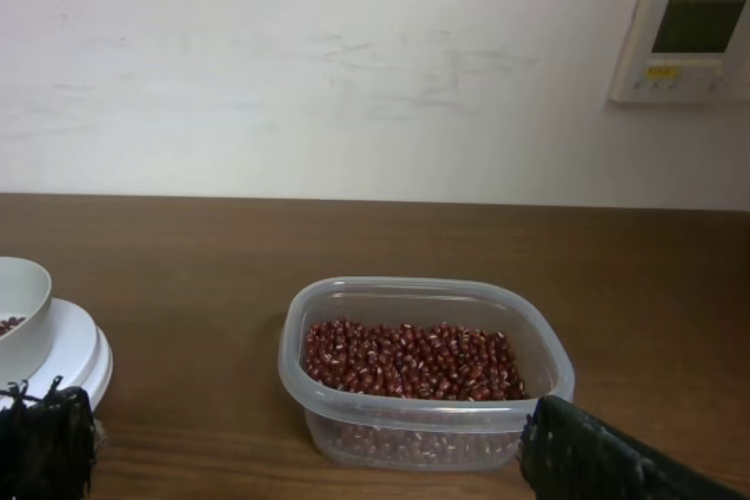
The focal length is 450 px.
**Distance from the jaw tips to the tub at (422, 368) along the approach axis? A rough figure will do.**
16 centimeters

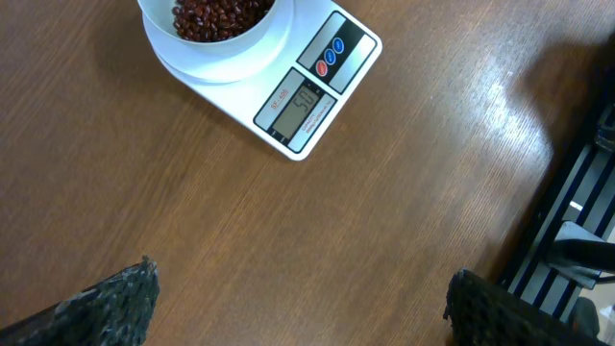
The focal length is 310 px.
**Distance from the jaw tips to the scale at (307, 101) along the approach axis? A rough figure will do.**
24 centimeters

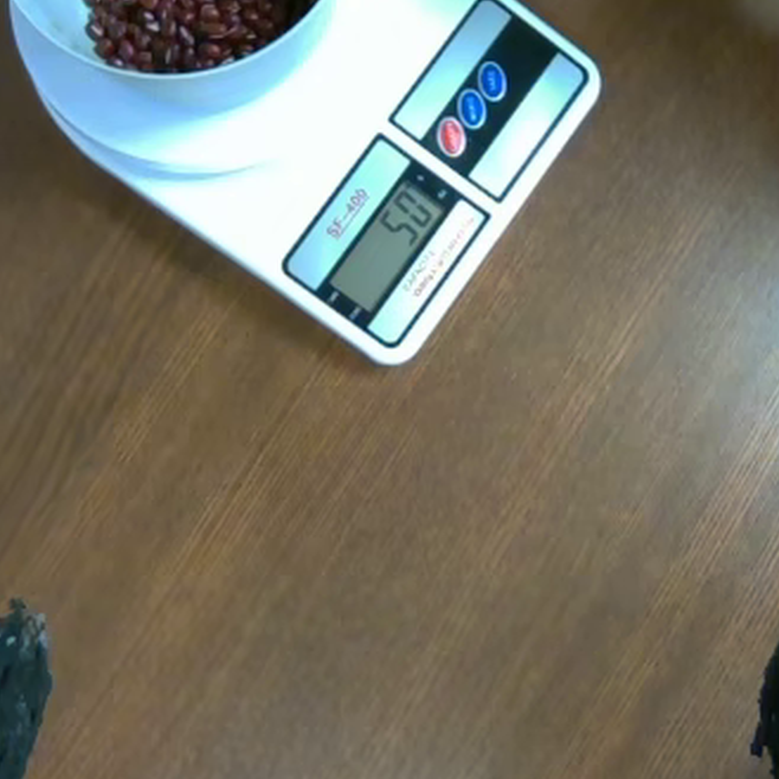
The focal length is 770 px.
**Distance from the jaw tips to the scale at (453, 171) along the approach axis? A rough figure will do.**
25 centimeters

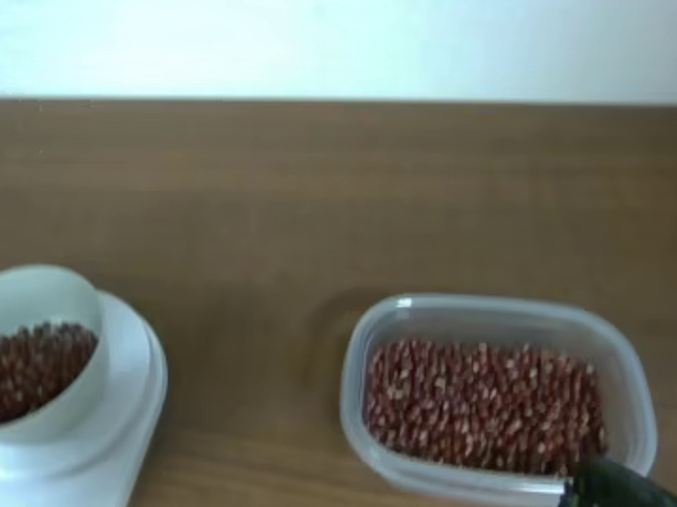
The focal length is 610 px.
**Distance from the jaw tips to the scale at (104, 466) along the approach axis? A rough figure will do.**
22 centimeters

